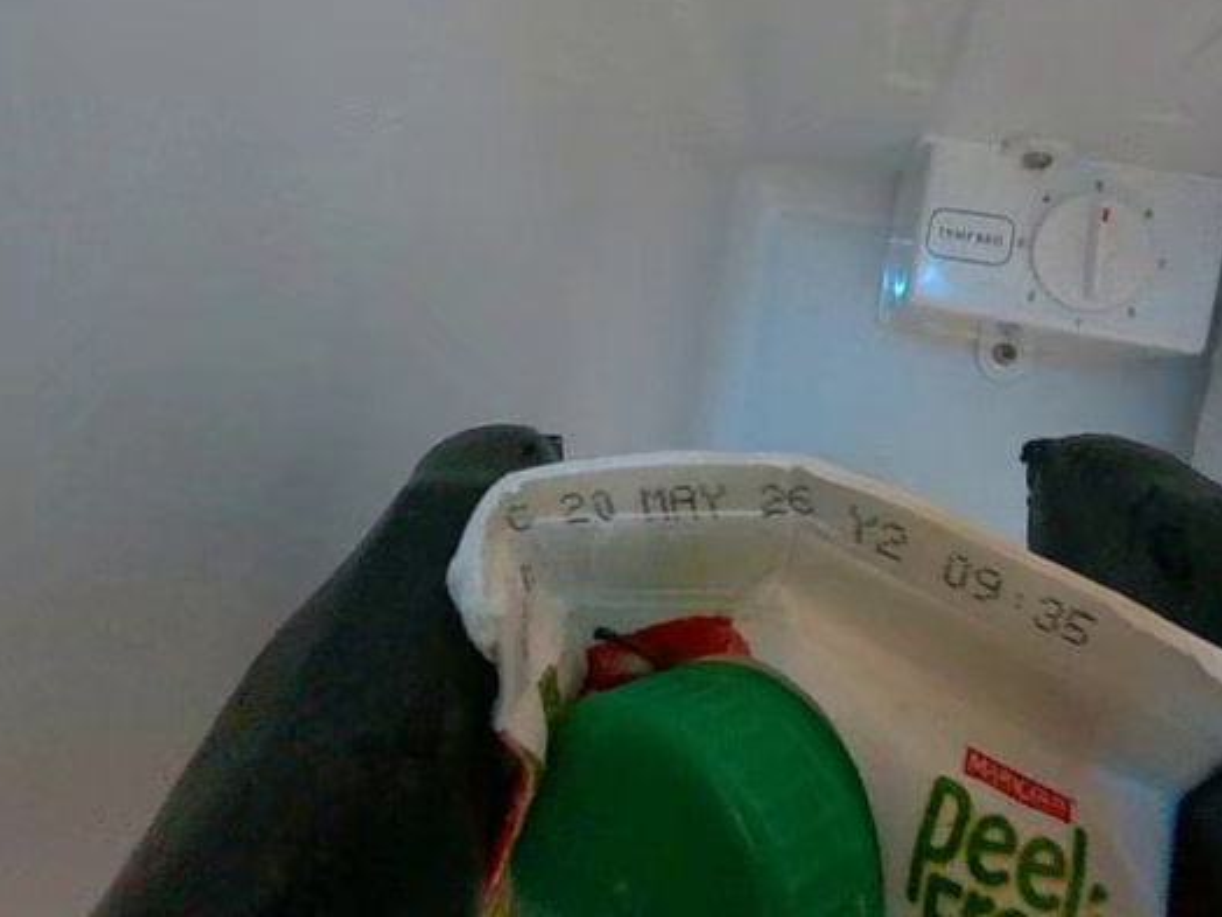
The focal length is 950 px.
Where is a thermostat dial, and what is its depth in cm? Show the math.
Pixel: (1078, 248)
Opposite edges: (1034, 269), (1149, 238)
Size in pixels = √((1149 - 1034)² + (269 - 238)²) = 119 px
Physical size ≈ 3.2 cm
Distance = focal length · physical size / size in pixels = 950 · 3.2 / 119 = 25.5 cm
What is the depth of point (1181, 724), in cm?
5.9
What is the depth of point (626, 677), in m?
0.069
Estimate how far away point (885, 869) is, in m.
0.064
